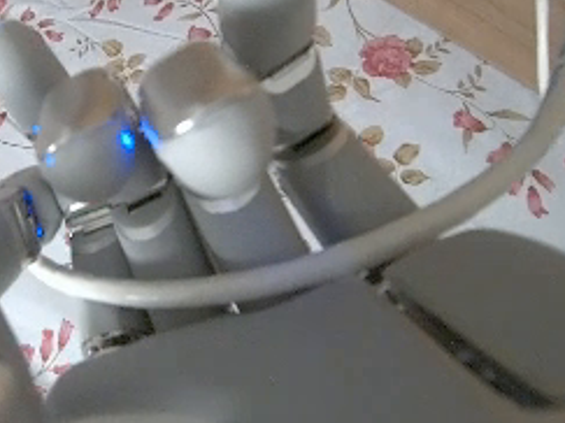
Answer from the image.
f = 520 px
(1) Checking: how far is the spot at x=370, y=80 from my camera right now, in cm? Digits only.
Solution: 56.3
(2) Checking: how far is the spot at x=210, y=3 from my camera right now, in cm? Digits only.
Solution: 57.5
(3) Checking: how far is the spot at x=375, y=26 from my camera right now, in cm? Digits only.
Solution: 58.3
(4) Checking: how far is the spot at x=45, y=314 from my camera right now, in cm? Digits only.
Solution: 44.9
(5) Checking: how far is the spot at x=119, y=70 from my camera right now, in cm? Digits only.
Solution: 54.1
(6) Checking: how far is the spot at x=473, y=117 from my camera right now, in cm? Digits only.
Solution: 56.3
